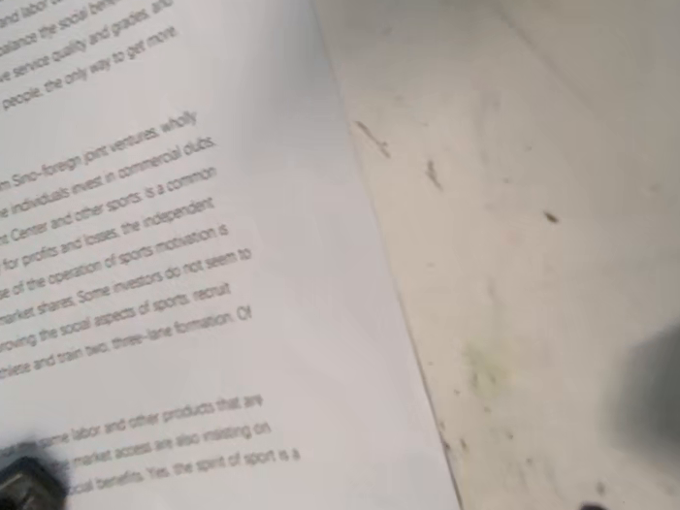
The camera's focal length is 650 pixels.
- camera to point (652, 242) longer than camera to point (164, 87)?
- No.
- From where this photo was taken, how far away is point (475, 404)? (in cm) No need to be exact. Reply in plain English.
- It's 13 cm away.
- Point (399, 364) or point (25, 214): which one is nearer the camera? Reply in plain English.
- The nearer one is point (399, 364).
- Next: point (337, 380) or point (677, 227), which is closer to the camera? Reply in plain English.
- I'd say point (677, 227).
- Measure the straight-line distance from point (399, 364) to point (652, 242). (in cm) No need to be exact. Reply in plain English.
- Estimated: 6 cm.
